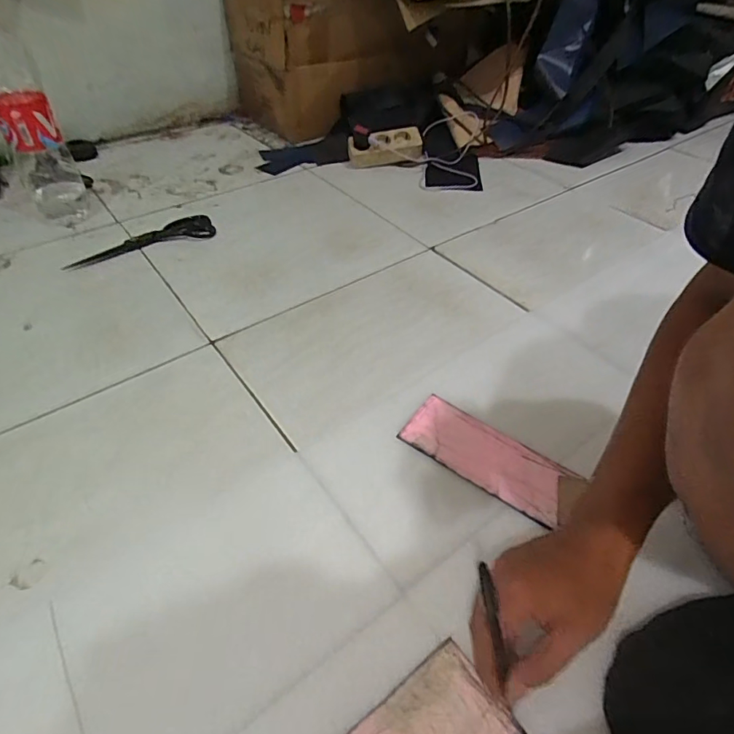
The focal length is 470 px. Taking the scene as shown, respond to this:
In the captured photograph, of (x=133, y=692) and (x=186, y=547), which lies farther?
(x=186, y=547)

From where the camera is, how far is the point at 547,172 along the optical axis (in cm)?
101.9

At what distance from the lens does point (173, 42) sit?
101.3 centimetres

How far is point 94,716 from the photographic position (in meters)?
0.34

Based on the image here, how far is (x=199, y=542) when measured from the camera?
42.8 centimetres

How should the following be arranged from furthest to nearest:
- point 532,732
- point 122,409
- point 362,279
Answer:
point 362,279
point 122,409
point 532,732

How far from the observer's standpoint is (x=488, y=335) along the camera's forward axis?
0.64 m

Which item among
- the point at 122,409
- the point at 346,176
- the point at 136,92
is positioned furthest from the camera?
the point at 136,92

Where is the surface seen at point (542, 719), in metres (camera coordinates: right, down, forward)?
(0.130, 0.260, 0.343)

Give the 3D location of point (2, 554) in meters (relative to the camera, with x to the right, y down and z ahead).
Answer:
(-0.328, 0.169, 0.419)

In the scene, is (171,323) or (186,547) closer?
(186,547)

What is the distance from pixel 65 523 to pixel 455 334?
491 mm

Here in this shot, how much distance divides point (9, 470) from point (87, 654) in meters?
0.22

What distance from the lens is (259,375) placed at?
57.9 centimetres

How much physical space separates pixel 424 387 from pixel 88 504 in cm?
37.4

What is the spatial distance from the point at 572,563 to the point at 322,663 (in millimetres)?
207

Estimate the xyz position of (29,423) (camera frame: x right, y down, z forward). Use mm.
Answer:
(-381, 64, 525)

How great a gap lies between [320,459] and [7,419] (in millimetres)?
370

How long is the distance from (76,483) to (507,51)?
49.12 inches

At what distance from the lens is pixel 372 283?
711 millimetres

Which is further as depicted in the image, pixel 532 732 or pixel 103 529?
pixel 103 529

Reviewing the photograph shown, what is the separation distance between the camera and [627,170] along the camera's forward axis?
41.08 inches

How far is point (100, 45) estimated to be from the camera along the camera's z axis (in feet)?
3.28
